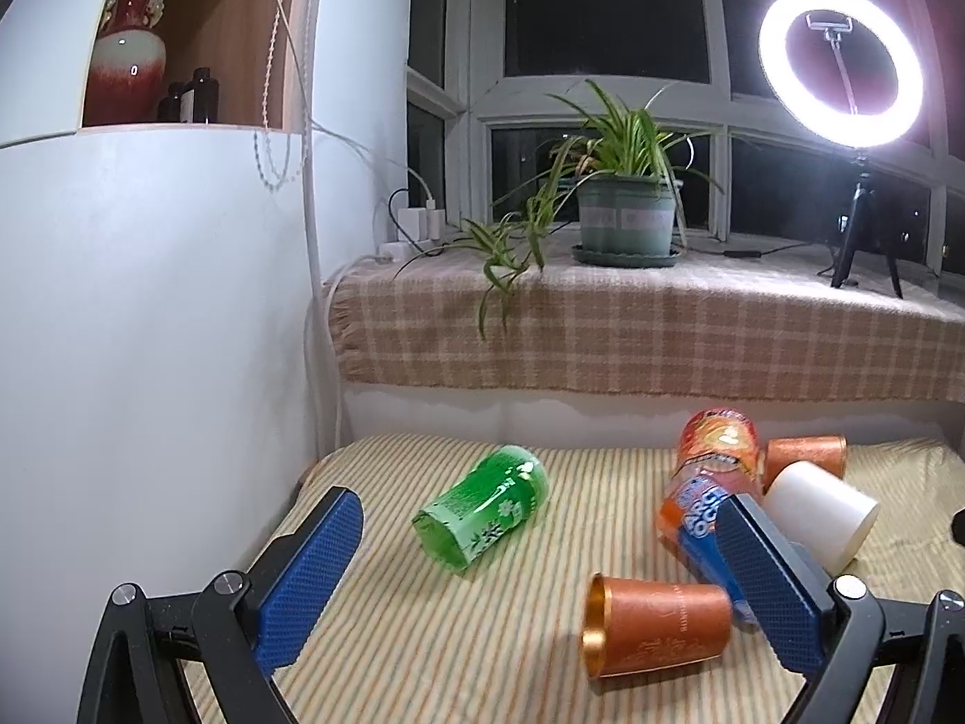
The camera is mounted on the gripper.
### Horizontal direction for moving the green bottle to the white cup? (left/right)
Right

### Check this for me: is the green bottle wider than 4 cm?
Yep

